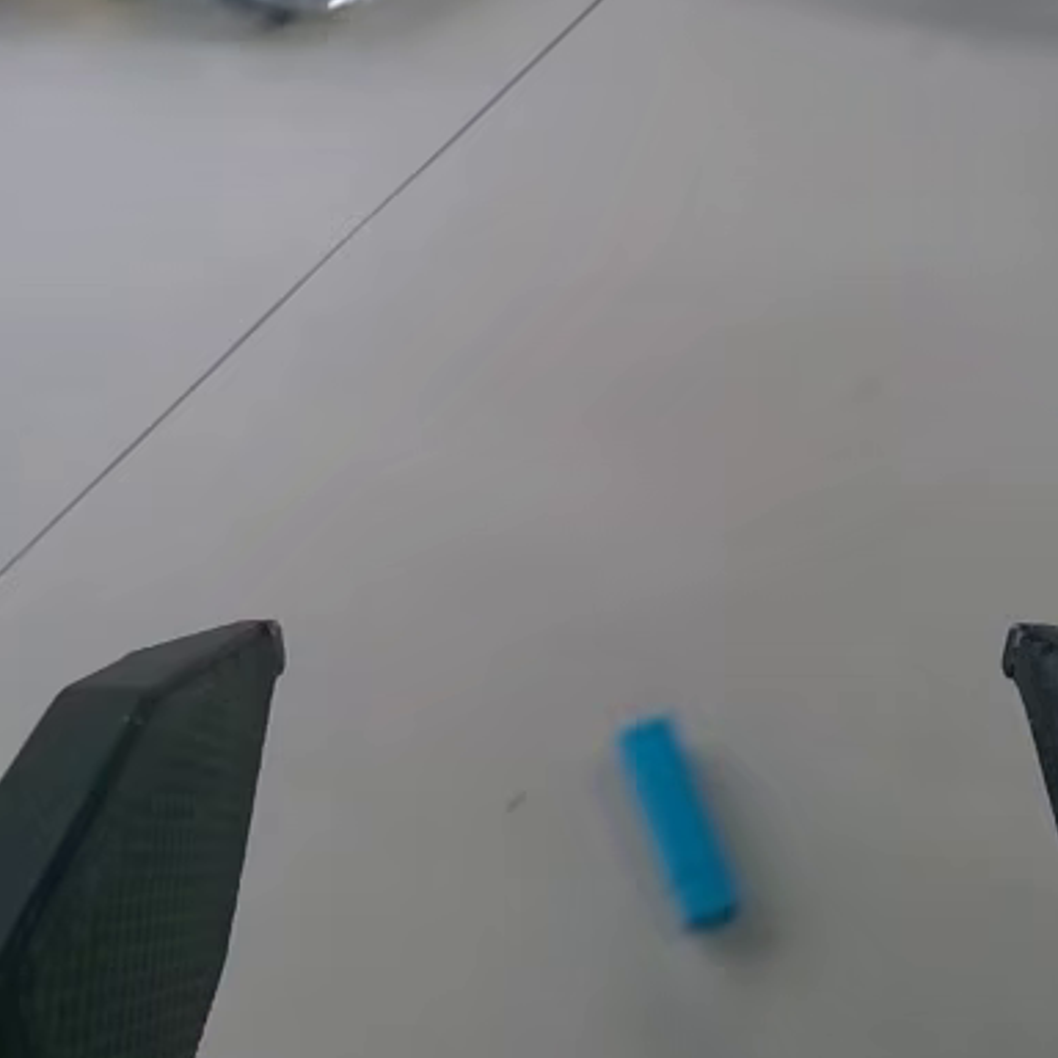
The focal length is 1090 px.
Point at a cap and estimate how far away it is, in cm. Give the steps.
Pixel: (673, 822)
Edges: (642, 723), (718, 927)
Span in pixels = √((718 - 642)² + (927 - 723)²) = 218 px
Physical span ≈ 3.3 cm
Depth = focal length × physical span / span in pixels = 1090 × 3.3 / 218 = 16.5 cm
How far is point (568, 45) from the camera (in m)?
0.314
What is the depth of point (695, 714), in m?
0.181
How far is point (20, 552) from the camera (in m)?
0.240
